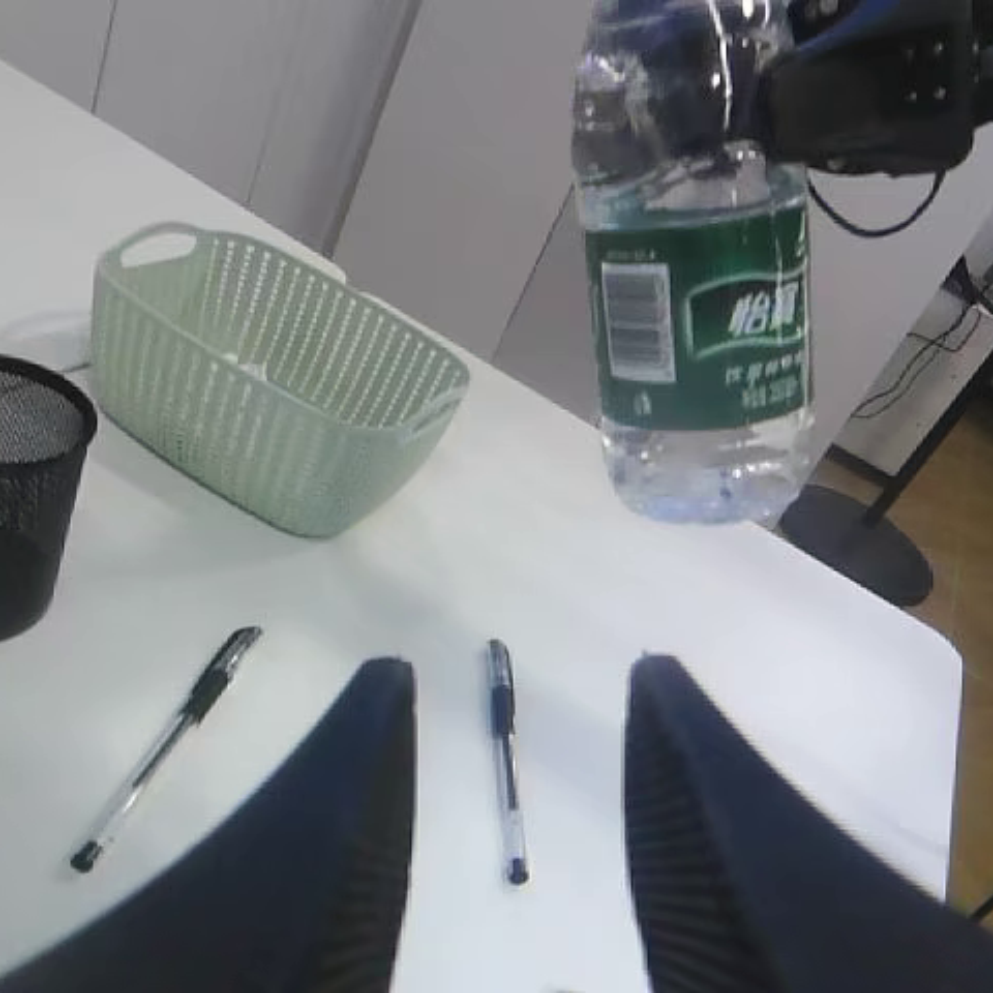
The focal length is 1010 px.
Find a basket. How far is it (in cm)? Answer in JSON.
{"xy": [238, 319], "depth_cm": 69.1}
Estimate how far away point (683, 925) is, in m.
0.090
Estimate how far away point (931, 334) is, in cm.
267.1
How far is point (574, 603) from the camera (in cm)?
63.9
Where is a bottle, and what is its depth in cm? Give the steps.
Position in the image: (694, 222)
Opposite edges: (589, 264), (806, 258)
Span in the image = √((806 − 589)² + (264 − 258)²) = 217 px
True span ≈ 5.6 cm
Depth = focal length × true span ÷ span in the image = 1010 × 5.6 ÷ 217 = 26.1 cm
